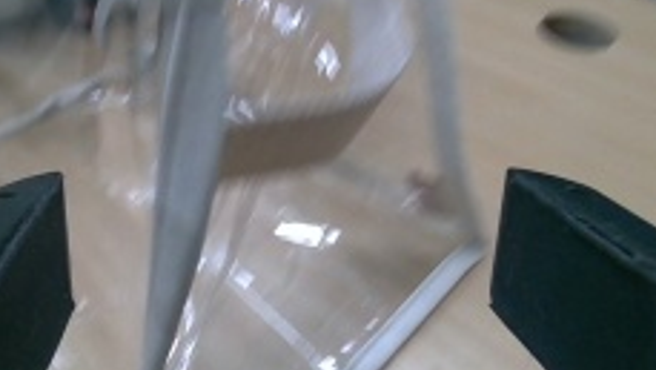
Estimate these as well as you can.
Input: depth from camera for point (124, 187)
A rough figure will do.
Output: 32 cm or so.
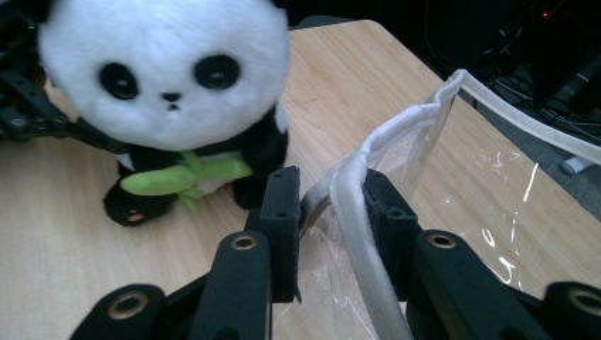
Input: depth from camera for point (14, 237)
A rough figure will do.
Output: 26 cm or so.
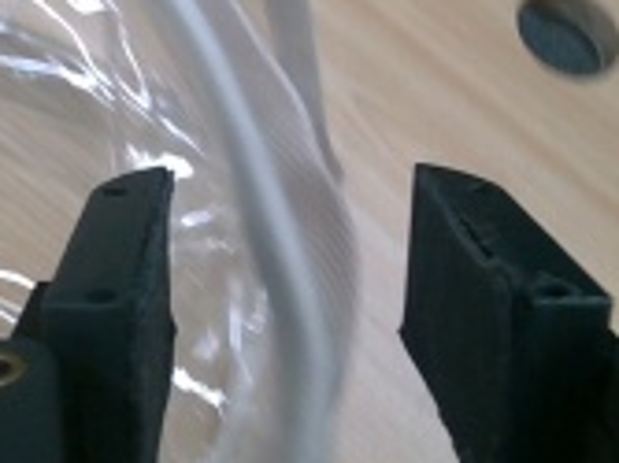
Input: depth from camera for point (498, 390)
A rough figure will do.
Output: 8 cm or so.
